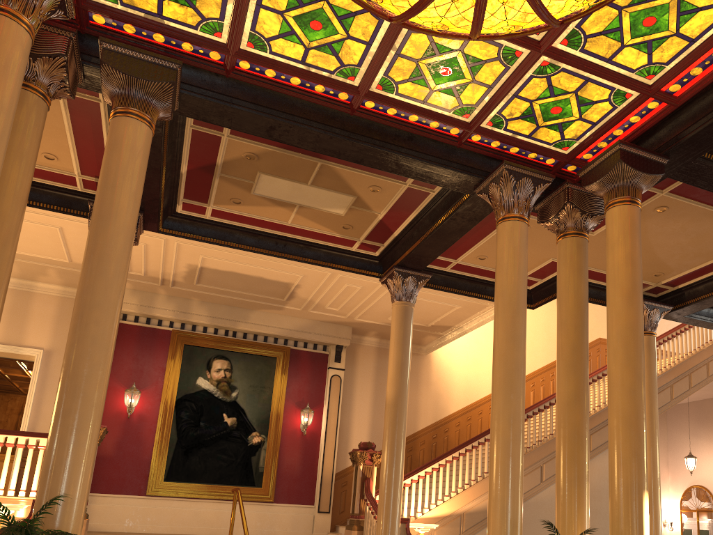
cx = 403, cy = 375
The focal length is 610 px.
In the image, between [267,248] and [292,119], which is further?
[267,248]

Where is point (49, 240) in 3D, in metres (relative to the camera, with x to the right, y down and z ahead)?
(-6.01, -2.27, 10.19)

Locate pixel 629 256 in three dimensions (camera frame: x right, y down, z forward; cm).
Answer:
(224, -120, 608)

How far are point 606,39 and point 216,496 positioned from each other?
419 inches

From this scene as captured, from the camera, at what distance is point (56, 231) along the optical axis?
983 centimetres

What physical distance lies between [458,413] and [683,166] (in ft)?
31.4

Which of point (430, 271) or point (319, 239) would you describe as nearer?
point (319, 239)

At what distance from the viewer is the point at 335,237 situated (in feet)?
30.4

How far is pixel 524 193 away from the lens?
6689mm

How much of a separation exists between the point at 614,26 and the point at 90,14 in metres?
4.48

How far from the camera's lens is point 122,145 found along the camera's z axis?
203 inches

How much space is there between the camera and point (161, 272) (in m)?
11.2

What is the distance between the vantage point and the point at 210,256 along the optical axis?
34.4 feet

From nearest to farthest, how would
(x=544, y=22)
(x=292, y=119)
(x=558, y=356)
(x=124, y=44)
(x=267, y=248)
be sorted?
(x=544, y=22)
(x=124, y=44)
(x=292, y=119)
(x=558, y=356)
(x=267, y=248)

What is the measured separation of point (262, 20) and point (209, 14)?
45cm

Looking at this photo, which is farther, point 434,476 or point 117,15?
point 434,476

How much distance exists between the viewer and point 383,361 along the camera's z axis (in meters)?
14.9

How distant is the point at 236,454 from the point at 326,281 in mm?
4295

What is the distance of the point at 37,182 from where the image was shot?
317 inches

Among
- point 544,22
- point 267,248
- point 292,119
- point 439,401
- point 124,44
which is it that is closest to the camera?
point 544,22

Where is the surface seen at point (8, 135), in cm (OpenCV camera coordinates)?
(-277, -166, 420)

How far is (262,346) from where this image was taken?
13469 mm

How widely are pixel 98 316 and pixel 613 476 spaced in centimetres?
472
